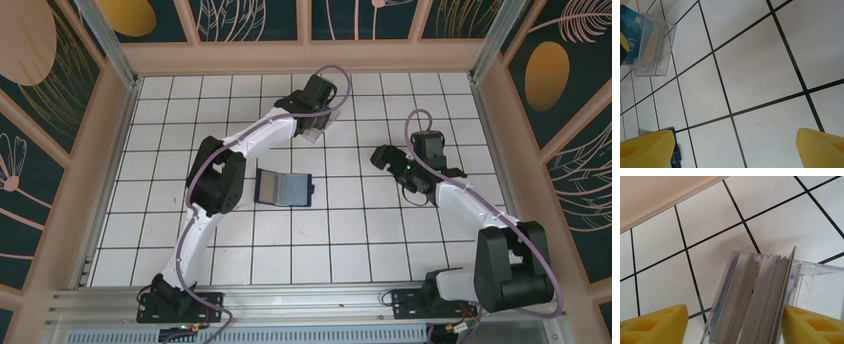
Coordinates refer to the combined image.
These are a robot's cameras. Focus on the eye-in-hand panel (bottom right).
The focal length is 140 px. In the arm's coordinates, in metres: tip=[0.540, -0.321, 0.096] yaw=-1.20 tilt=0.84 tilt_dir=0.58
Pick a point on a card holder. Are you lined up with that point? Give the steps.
Card holder: pixel (803, 281)
Spot straight below the gripper: (747, 311)
Offset right in the image ≈ 0.069 m
Offset up in the image ≈ 0.033 m
Image right, in the arm's axes = (cos(yaw), sin(yaw)) = (cos(-1.20), sin(-1.20)) = (0.362, -0.932)
Image up, in the arm's axes = (-sin(yaw), cos(yaw)) = (0.932, 0.362)
Move = offset right × image right + offset up × image up = 0.069 × (0.362, -0.932) + 0.033 × (0.932, 0.362) = (0.056, -0.052) m
Target = tip + move = (0.540, -0.321) + (0.056, -0.052) = (0.596, -0.373) m
Length of the move = √(0.056² + (-0.052)²) = 0.076 m
Lined up (within 0.02 m)? 0.076 ≥ 0.02, so no
